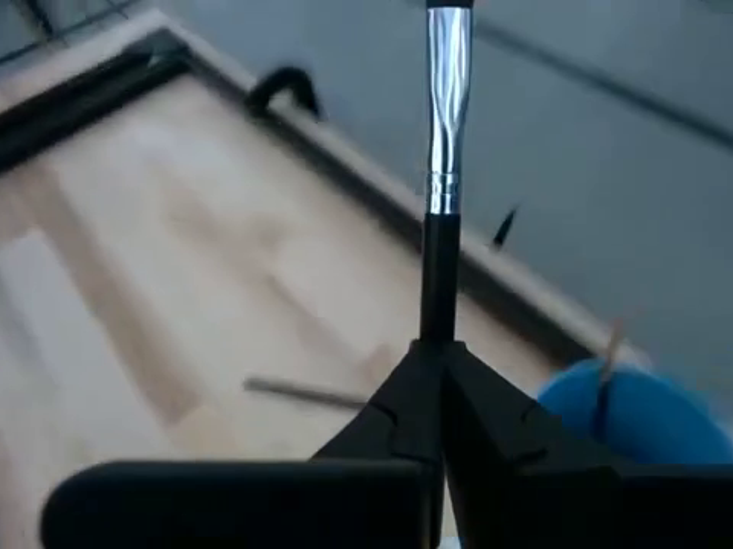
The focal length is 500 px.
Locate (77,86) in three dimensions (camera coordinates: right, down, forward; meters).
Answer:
(-0.331, -0.216, 0.582)

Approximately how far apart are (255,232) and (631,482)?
0.428 metres

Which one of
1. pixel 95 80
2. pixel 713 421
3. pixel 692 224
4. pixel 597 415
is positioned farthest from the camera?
pixel 692 224

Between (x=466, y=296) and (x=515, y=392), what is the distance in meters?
0.306

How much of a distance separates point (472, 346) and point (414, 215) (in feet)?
0.392

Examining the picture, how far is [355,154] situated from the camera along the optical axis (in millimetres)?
471

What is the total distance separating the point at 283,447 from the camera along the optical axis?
331 mm

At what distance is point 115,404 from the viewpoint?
14.42 inches

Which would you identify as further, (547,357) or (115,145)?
(115,145)

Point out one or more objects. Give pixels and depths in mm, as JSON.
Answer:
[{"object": "paintbrush", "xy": [440, 168], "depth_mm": 106}]

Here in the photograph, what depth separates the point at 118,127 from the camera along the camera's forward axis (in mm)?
557

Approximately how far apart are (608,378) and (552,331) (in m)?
0.131

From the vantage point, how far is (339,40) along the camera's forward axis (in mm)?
2117

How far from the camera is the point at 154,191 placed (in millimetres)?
490

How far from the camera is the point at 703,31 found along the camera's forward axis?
1913mm

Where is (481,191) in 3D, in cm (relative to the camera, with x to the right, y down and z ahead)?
(37.1, -26.7, 157.5)

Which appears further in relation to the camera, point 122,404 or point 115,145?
point 115,145

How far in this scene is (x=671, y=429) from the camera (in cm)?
20.5
